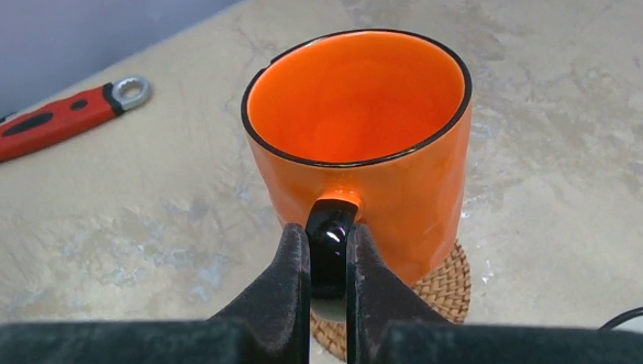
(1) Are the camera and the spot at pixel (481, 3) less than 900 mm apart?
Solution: Yep.
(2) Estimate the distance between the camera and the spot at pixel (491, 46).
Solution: 397 mm.
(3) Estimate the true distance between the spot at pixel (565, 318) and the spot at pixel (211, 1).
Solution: 433 mm.
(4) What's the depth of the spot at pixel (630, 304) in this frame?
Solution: 271 mm.
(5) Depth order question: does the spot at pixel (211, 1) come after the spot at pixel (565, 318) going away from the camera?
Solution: Yep.
